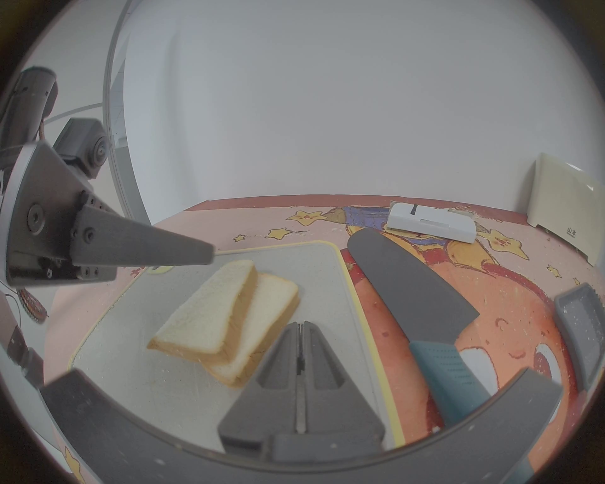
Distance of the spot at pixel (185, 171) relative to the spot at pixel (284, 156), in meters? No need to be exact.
Approximately 0.51 m.
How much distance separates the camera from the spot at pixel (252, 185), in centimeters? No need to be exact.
Approximately 48 cm.
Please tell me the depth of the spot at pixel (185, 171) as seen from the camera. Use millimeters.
Approximately 596 mm.
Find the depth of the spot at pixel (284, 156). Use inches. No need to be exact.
Approximately 16 in.
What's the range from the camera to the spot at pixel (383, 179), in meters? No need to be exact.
Approximately 0.34 m.
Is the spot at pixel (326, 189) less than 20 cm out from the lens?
No.
